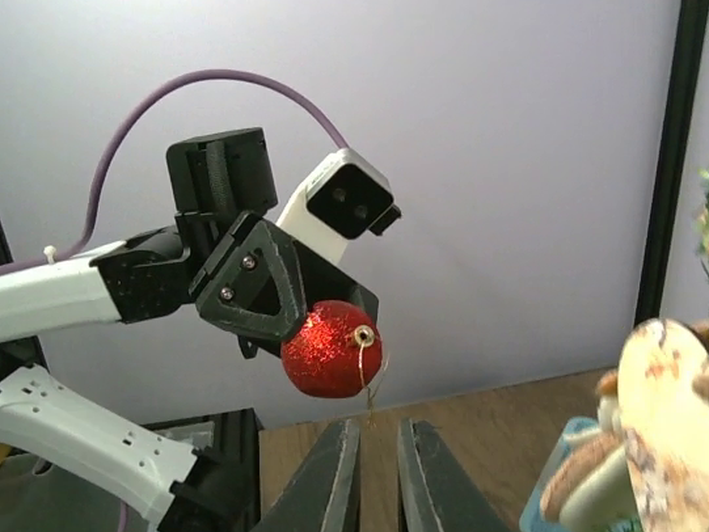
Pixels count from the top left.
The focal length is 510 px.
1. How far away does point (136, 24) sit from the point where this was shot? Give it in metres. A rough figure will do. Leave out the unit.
0.64
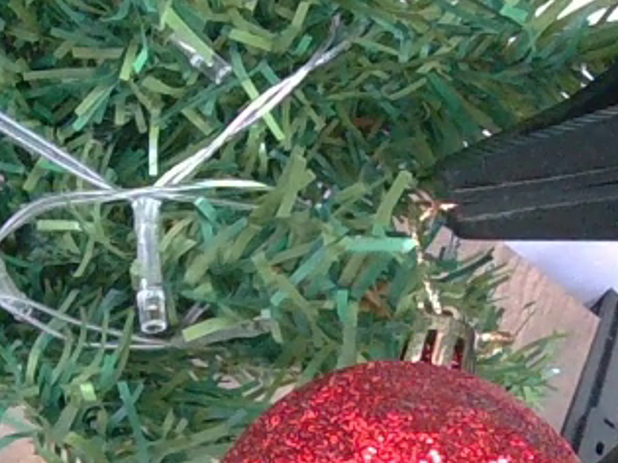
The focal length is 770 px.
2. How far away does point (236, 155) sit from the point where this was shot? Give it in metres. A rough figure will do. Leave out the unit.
0.16
